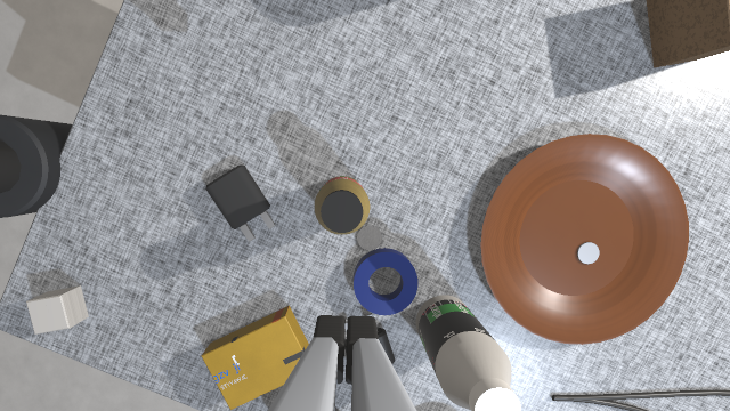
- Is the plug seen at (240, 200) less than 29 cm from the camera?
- No
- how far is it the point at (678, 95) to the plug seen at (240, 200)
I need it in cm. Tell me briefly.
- Somewhere around 42.4 cm.
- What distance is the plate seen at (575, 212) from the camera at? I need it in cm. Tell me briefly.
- 42.4 cm.
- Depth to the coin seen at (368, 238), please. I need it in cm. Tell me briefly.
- Roughly 41.9 cm.
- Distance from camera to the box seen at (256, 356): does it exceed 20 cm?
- Yes
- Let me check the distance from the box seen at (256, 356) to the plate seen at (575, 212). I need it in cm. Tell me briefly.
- That's roughly 32.8 cm.
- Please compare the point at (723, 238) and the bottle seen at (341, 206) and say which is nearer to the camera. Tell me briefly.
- That's the bottle seen at (341, 206).
